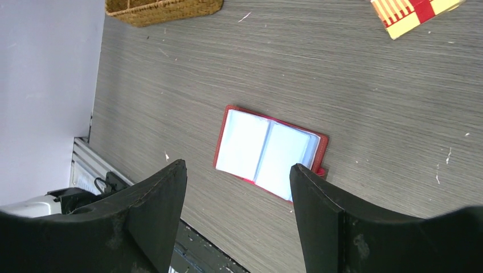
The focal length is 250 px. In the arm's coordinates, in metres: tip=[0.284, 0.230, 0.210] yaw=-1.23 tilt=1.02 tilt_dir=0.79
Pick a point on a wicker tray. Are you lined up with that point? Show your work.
Wicker tray: pixel (141, 12)
Where the gripper would land if it went straight down: (330, 150)
Gap right in the image ≈ -0.303 m
Gap up in the image ≈ 0.234 m
Image right, in the arm's axes = (cos(yaw), sin(yaw)) = (cos(-1.23), sin(-1.23)) = (0.334, -0.942)
Image up, in the arm's axes = (-sin(yaw), cos(yaw)) = (0.942, 0.334)
Move = gap right · image right + gap up · image up = -0.303 · (0.334, -0.942) + 0.234 · (0.942, 0.334) = (0.119, 0.364) m
Goal = tip + move = (0.284, 0.230) + (0.119, 0.364) = (0.403, 0.594) m
Distance to move = √(0.119² + 0.364²) = 0.383 m
Lined up (within 0.02 m)? 0.383 ≥ 0.02, so no
